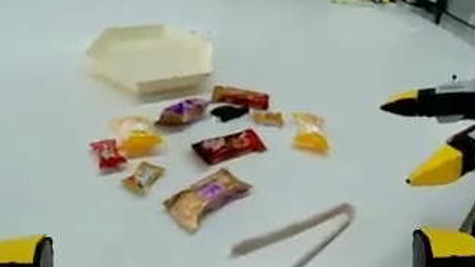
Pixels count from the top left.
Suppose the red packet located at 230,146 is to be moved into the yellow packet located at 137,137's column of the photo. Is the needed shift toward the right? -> No.
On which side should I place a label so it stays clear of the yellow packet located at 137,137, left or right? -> Right.
